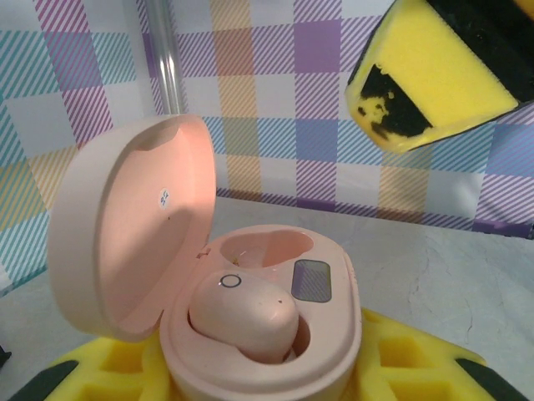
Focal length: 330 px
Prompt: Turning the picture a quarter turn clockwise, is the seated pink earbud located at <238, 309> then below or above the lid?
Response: below

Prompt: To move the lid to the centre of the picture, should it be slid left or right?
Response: right

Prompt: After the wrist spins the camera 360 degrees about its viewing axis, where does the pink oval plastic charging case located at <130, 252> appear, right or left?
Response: left

